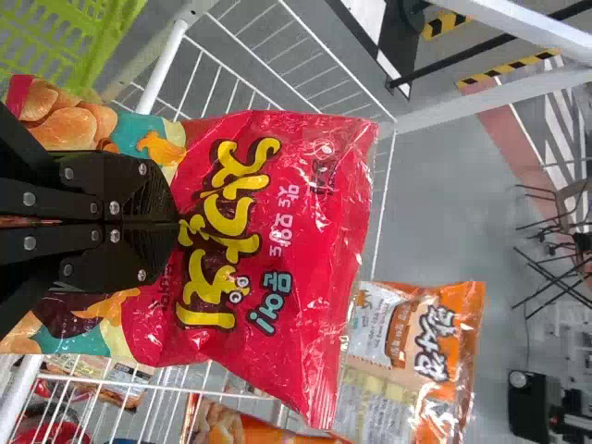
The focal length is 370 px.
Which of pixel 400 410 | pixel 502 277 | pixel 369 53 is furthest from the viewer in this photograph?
pixel 502 277

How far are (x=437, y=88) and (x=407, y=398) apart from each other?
3078mm

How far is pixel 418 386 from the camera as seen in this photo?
0.896 feet

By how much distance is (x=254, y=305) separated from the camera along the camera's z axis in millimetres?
135

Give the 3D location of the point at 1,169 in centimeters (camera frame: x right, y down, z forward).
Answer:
(-8.3, -1.4, 10.0)

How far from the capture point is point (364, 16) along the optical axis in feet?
7.538

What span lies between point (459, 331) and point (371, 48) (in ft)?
7.763

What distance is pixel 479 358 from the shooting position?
3065 millimetres

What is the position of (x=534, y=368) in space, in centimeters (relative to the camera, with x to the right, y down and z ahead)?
(247.4, 157.8, 381.5)

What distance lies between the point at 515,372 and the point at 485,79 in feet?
8.831

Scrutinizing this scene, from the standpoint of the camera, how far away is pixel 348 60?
213.0 centimetres

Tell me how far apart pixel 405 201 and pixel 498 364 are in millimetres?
1962

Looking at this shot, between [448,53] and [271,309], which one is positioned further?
[448,53]

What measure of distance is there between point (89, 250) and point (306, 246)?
0.239 feet

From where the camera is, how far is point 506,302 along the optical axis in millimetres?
3553

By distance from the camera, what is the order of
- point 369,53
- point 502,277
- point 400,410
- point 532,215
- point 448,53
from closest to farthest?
point 400,410 < point 369,53 < point 448,53 < point 502,277 < point 532,215

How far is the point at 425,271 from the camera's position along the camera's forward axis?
2.606m

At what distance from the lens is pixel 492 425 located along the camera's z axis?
121.13 inches

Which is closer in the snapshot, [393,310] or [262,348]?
[262,348]

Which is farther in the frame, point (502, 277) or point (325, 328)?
point (502, 277)

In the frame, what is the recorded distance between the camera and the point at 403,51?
2.586 meters

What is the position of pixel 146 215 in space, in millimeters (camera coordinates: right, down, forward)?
(-58, -2, 137)

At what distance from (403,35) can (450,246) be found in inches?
64.19
